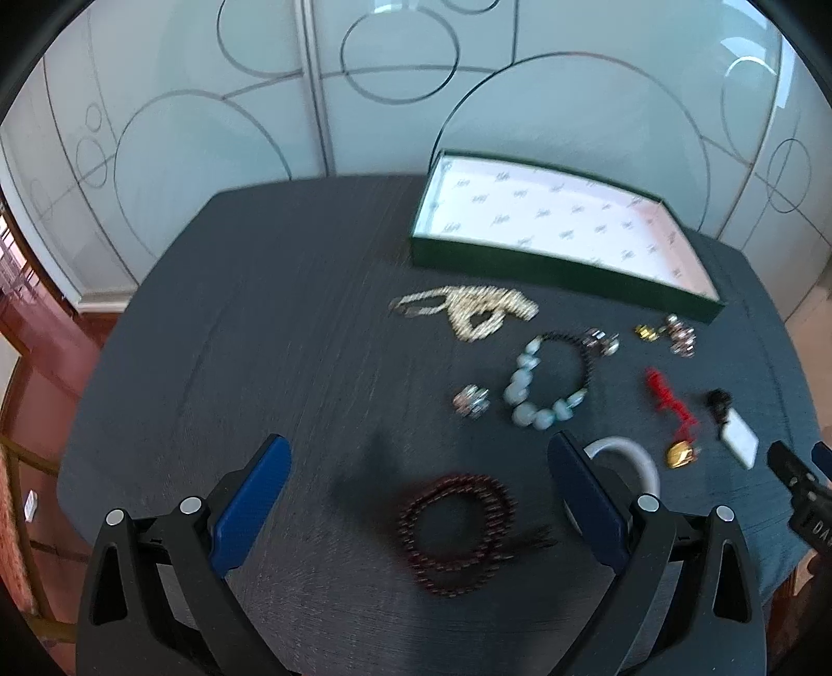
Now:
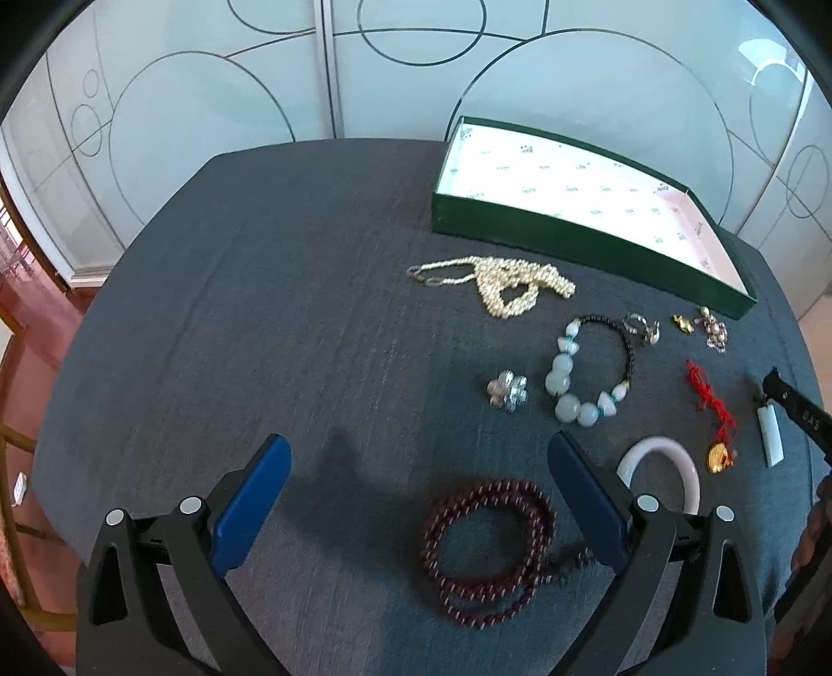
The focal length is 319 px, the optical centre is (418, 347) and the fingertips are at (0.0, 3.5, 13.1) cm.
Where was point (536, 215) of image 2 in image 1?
[503, 250]
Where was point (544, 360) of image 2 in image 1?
[505, 375]
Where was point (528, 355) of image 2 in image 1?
[490, 371]
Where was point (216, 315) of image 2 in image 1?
[229, 346]
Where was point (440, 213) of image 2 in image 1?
[418, 252]
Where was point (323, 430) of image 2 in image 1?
[319, 443]
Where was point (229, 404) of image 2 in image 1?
[243, 423]
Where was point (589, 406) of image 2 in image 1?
[545, 412]
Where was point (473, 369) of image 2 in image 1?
[443, 385]
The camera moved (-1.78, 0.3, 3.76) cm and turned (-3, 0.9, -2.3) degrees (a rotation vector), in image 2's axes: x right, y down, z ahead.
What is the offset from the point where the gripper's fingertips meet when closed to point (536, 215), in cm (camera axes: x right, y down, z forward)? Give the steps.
In image 1: (503, 250)
Lens distortion: too large to triangulate
Depth ~ 19.4 cm
Right of the camera ~ 8.0 cm
Down from the camera ~ -9.0 cm
Offset = (right, down, depth) - fingertips = (8.0, -9.0, 19.4) - (0.0, 3.5, 13.1) = (8.0, -12.5, 6.3) cm
Between the fingers? no
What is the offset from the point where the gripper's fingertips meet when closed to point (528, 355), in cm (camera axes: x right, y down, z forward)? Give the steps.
In image 1: (490, 371)
Lens distortion: small
With the camera's turn undone = (490, 371) rotated by (3, -0.9, 2.3) degrees = (484, 357)
Disparity in x = 484 - 528 = -44 px
Pixels from centre = 484 - 418 = 66 px
Depth = (focal length * move right - pixels from centre * move ahead) / disparity = (319 * (-1.78) - 66 * 3.76) / (-44) = (-567.82 - 248.16) / (-44) = -815.98 / (-44) = 18.5 cm
Right of the camera ~ 6.6 cm
Down from the camera ~ 0.5 cm
Offset = (right, down, depth) - fingertips = (6.6, 0.5, 18.5) - (0.0, 3.5, 13.1) = (6.6, -3.0, 5.4) cm
Between the fingers? no
